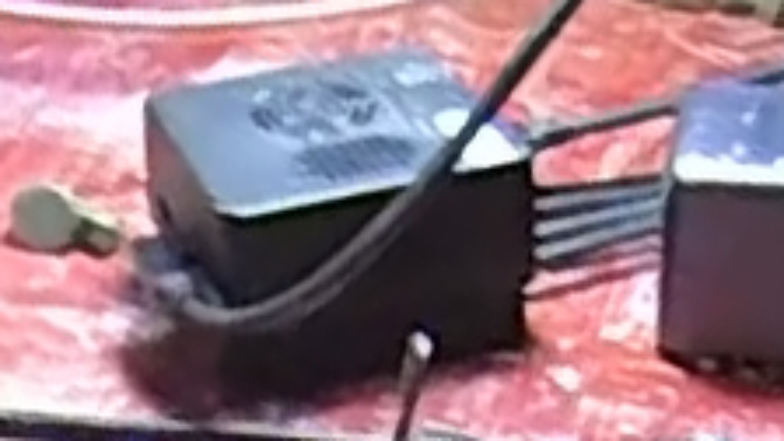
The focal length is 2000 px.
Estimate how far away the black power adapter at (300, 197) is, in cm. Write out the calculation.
Edges: (151, 212), (533, 212)
Real size ≈ 9.4 cm
Apparent size = 533 − 151 = 382 px
Depth = focal length × real size ÷ apparent size = 2000 × 9.4 ÷ 382 = 49.2 cm
